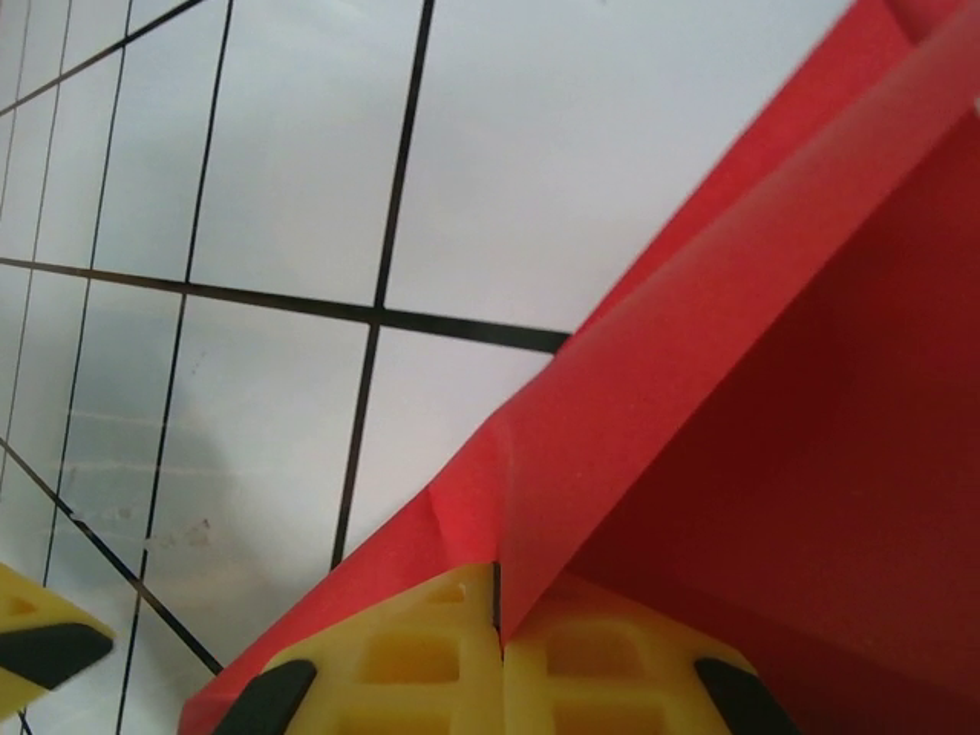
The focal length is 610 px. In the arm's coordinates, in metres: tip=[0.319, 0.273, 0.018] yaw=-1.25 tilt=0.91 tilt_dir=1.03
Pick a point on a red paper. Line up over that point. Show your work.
Red paper: at (801, 512)
Spot straight below the gripper: (531, 590)
Error right in the picture ~ 0.043 m
Error up in the picture ~ 0.013 m
Picture right, in the arm's axes = (cos(yaw), sin(yaw)) = (cos(-1.25), sin(-1.25)) = (0.315, -0.949)
Picture up, in the arm's axes = (-sin(yaw), cos(yaw)) = (0.949, 0.315)
Move = error right * picture right + error up * picture up = 0.043 * (0.315, -0.949) + 0.013 * (0.949, 0.315) = (0.026, -0.037) m
Target = tip + move = (0.319, 0.273) + (0.026, -0.037) = (0.345, 0.236) m
Distance to move = sqrt(0.026**2 + (-0.037)**2) = 0.045 m
Already lined up (within 0.02 m)? 0.045 >= 0.02, so no
